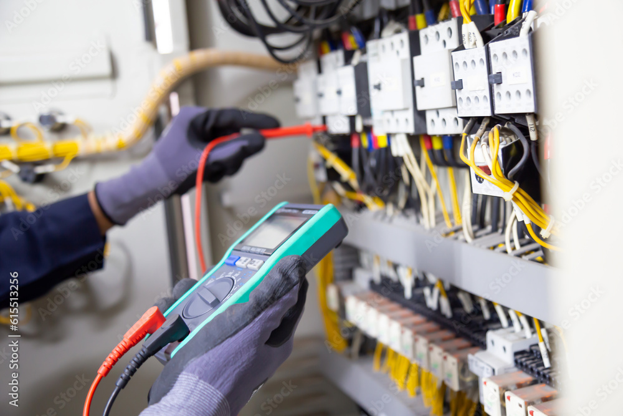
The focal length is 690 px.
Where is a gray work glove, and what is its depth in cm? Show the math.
Position in the image: (184, 159)
Edge pixels: (101, 206), (263, 114)
Apparent span = √((263 - 101)² + (206 - 114)²) = 186 px
True span ≈ 18.1 cm
Depth = focal length · true span / apparent span = 690 · 18.1 / 186 = 67.1 cm
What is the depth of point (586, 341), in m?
0.363
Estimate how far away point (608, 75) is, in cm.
35.1
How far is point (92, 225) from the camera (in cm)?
65.2
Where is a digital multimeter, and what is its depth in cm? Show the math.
Position in the image: (258, 262)
Edge pixels: (156, 355), (335, 208)
Apparent span = √((335 - 156)² + (355 - 208)²) = 232 px
True span ≈ 16.9 cm
Depth = focal length · true span / apparent span = 690 · 16.9 / 232 = 50.3 cm
